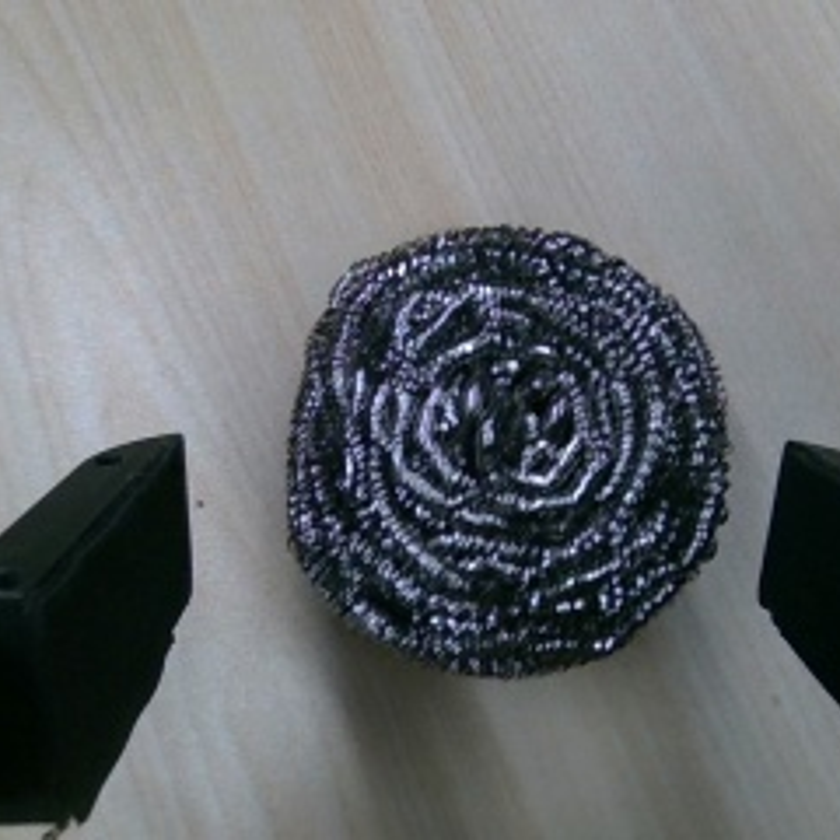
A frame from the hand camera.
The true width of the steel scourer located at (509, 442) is 5.4 cm.
